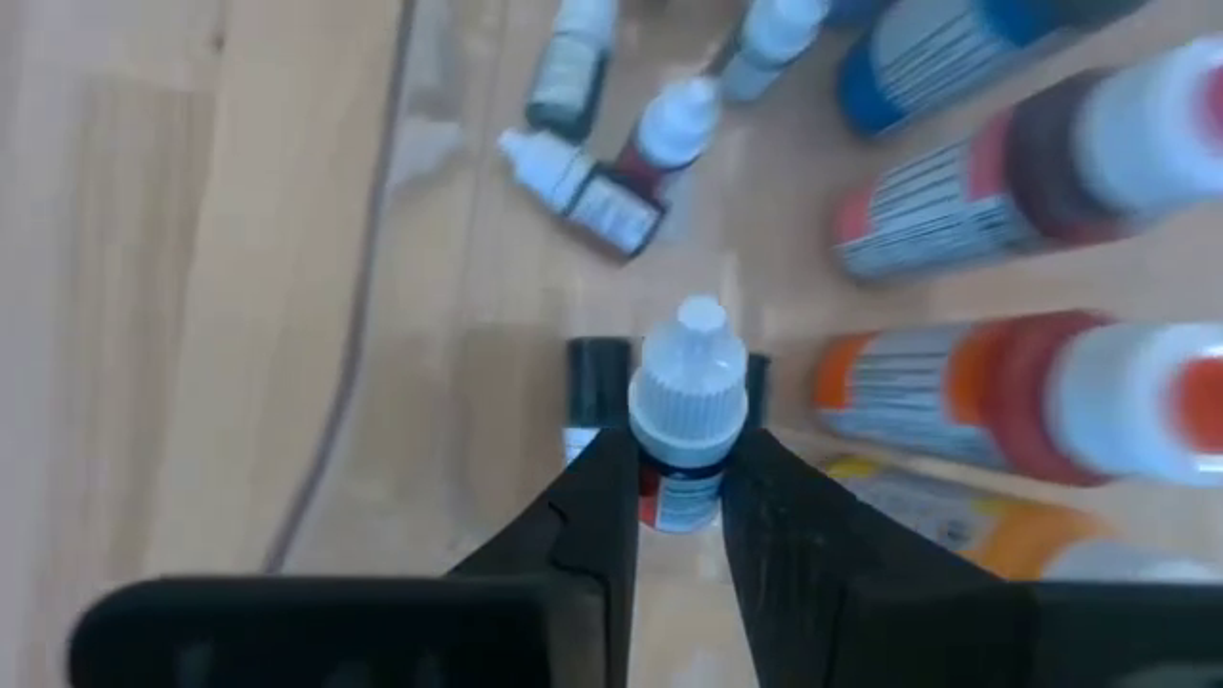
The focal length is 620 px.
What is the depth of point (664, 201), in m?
0.17
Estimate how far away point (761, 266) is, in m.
0.19
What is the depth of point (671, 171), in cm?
16.2
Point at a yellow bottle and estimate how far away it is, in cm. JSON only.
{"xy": [1034, 541], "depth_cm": 11.7}
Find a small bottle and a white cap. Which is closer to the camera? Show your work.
Small bottle: pixel (1067, 398), depth ≈ 10.8 cm
White cap: pixel (685, 388), depth ≈ 8.6 cm
Depths: 8.6 < 10.8
Answer: white cap
